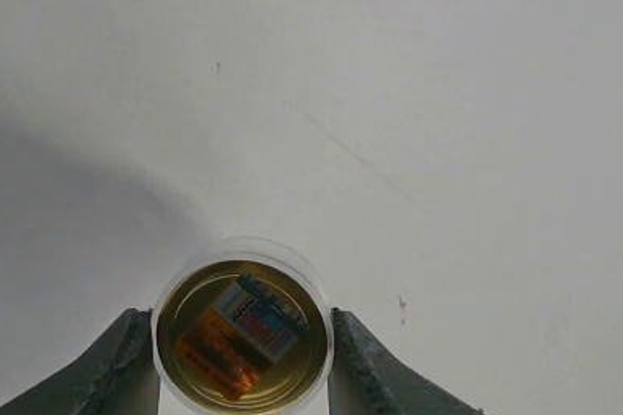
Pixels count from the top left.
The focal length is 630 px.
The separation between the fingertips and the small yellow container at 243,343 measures 1.5 centimeters.
